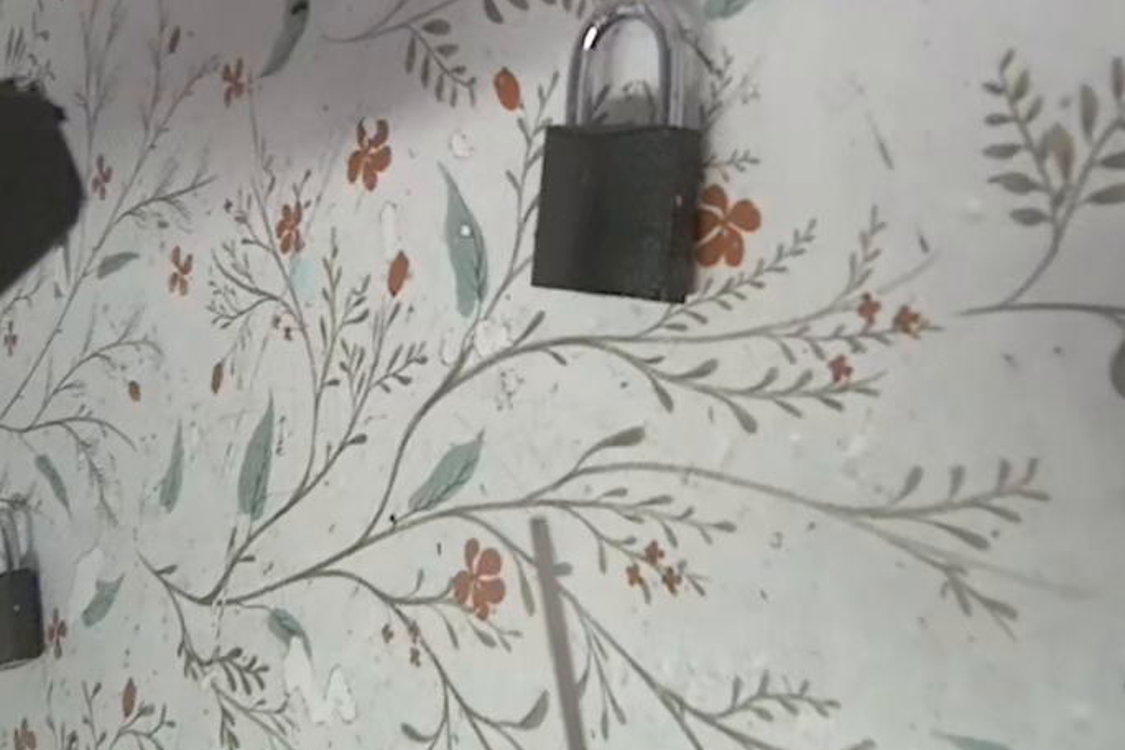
### Compute the depth of the small black padlock near <615, 227> in camera coordinates. Round it. Tell me briefly.
Roughly 19 cm from the viewpoint.

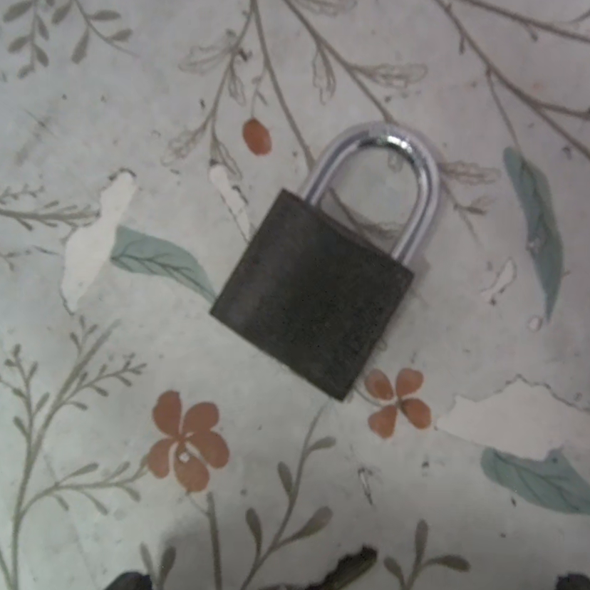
### Compute the depth of the padlock in camera coordinates. Round it. Tell me briefly.
Roughly 9 cm from the viewpoint.

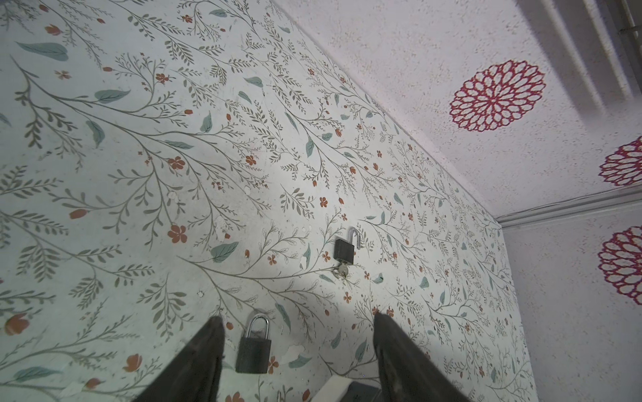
### Compute the depth of the padlock near <252, 357> in camera coordinates. Round it. Tell me briefly.
Roughly 23 cm from the viewpoint.

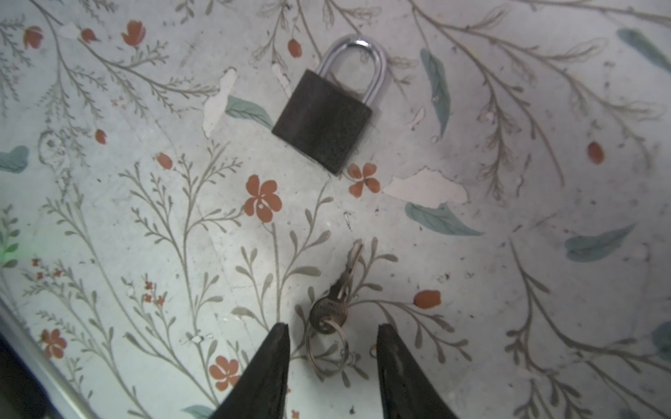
### Compute the depth of the padlock in camera coordinates. Round it. Tell me briefly.
Roughly 9 cm from the viewpoint.

